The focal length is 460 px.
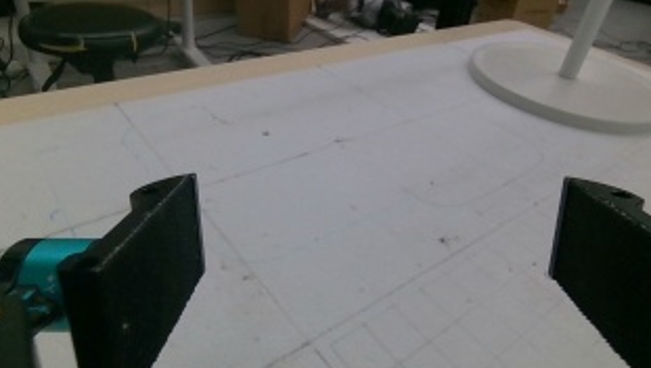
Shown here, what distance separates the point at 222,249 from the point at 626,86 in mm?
473

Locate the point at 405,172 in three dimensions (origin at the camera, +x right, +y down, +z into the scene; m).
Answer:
(0.056, -0.008, 0.320)

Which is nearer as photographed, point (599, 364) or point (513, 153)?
point (599, 364)

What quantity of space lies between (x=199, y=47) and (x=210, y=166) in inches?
80.34

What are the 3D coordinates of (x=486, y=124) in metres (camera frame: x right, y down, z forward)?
(0.142, -0.053, 0.396)

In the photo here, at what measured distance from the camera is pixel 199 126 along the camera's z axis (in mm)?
340

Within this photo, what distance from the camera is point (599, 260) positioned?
85mm

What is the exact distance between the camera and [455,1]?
1.417 metres

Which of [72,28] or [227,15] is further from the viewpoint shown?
[227,15]

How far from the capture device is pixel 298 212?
0.892 feet

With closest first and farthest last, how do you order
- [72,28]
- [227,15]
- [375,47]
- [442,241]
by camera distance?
[442,241] → [375,47] → [72,28] → [227,15]

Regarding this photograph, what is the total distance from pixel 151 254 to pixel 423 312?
0.169 meters

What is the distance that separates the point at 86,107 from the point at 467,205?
28.7 centimetres

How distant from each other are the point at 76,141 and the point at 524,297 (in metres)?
0.295

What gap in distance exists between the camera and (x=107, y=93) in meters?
0.367

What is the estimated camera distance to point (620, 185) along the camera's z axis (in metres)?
0.337

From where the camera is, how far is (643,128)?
0.410 m

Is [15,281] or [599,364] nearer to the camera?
[15,281]

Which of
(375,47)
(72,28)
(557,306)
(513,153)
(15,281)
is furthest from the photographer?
(72,28)

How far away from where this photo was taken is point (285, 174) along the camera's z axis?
30.2 cm

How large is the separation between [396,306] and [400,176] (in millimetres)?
114

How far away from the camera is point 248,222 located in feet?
0.851

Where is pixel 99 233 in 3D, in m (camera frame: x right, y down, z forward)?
(-0.119, 0.026, 0.240)
